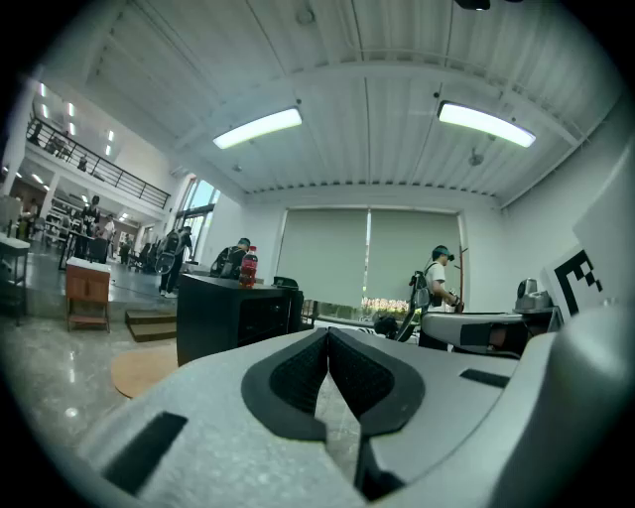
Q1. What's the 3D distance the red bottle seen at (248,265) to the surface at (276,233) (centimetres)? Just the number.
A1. 252.5

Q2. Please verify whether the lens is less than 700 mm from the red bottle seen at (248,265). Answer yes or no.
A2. yes

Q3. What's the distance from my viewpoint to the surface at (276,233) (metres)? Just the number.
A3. 2.943

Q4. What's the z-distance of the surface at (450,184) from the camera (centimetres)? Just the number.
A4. 204.3

